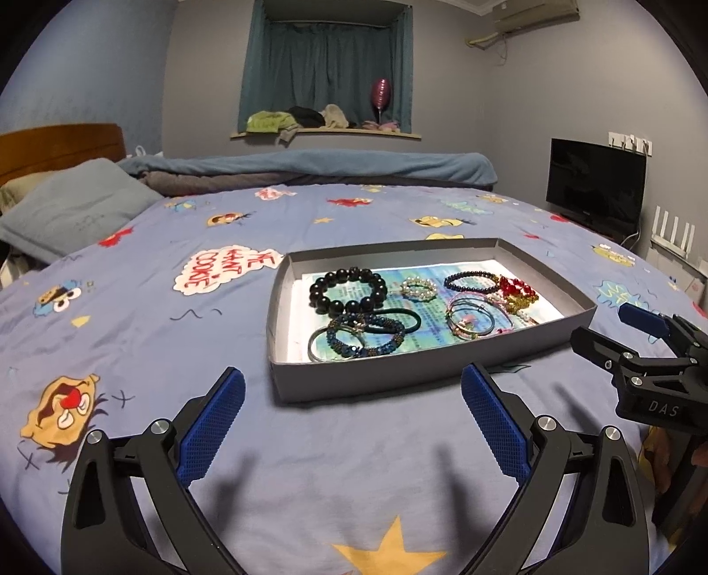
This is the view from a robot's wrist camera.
**Question:** Determine whether the light box located at (381, 376) is located at a distance greater than 0.2m from the camera. Return a boolean.
**Answer:** False

**Question:** Determine whether point (580, 223) is located at a distance greater than 2m from the camera. Return a boolean.
**Answer:** False

**Question:** Determine whether point (276, 177) is located at a distance greater than 2.1m from the camera. Return a boolean.
**Answer:** False

**Question:** Determine whether the soft bed located at (133, 336) is located at a distance greater than 0.4m from the camera. Return a boolean.
**Answer:** False

**Question:** Determine whether point (296, 161) is located at a distance greater than 0.4m from the camera. Return a boolean.
**Answer:** True

**Question:** Determine whether point (513, 260) is located at a distance greater than 0.5m from the camera. Return a boolean.
**Answer:** False

**Question:** From this vantage point, how far off is point (280, 430), in metres? Digits only.
**Answer:** 0.146

